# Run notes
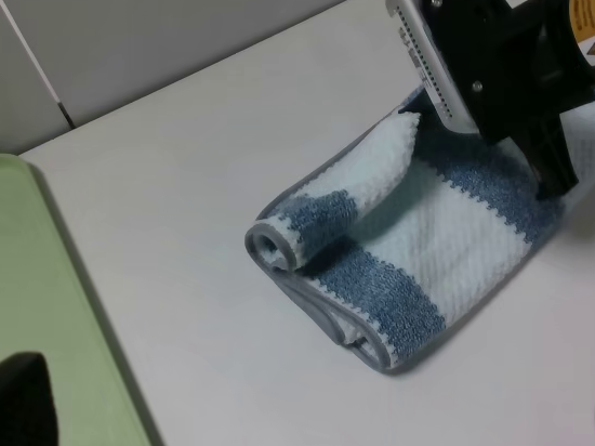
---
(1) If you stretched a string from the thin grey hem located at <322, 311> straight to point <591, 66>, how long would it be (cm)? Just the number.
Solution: 22.5
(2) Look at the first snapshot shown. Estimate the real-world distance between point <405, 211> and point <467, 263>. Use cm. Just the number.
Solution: 5.7
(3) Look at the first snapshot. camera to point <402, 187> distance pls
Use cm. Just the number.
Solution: 47.3
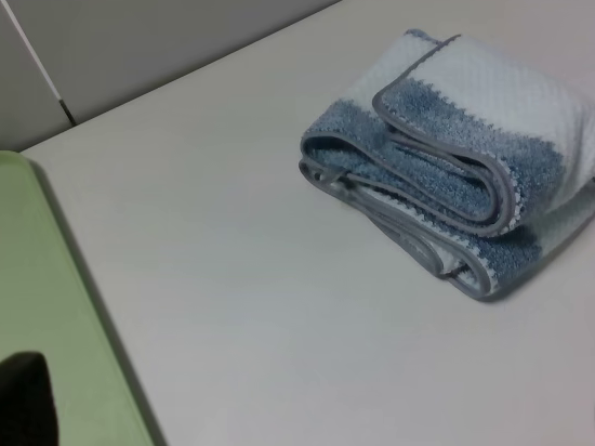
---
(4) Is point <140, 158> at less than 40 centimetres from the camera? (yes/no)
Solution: no
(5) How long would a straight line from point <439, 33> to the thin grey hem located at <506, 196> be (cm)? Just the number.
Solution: 26.6
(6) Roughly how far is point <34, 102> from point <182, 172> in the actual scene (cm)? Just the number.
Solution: 13.9
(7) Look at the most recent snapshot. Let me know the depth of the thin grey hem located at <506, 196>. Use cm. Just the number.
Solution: 41.2
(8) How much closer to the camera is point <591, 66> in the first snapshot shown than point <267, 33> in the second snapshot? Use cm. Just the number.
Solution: 32.1
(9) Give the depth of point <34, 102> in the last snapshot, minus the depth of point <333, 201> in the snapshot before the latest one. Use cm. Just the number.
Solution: 12.0
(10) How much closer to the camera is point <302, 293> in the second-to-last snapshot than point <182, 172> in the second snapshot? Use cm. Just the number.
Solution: 9.6
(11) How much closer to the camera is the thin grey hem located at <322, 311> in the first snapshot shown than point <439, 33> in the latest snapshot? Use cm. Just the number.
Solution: 17.3
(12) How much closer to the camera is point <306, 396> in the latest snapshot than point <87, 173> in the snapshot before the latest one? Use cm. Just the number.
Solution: 12.7
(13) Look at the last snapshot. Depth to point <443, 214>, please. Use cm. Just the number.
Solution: 45.1
